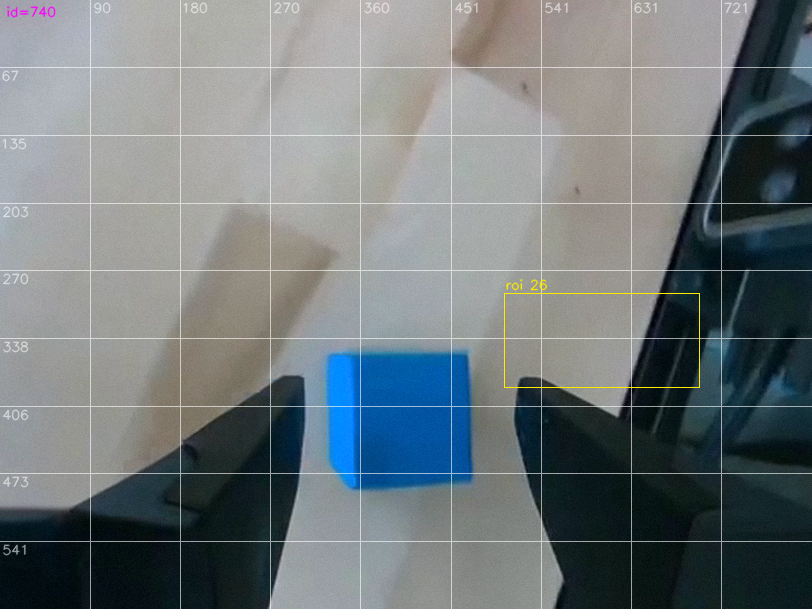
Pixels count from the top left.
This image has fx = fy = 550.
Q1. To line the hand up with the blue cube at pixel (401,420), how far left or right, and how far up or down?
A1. 0.003 m to the left; 0.008 m down

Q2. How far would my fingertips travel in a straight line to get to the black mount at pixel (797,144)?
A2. ~0.126 m

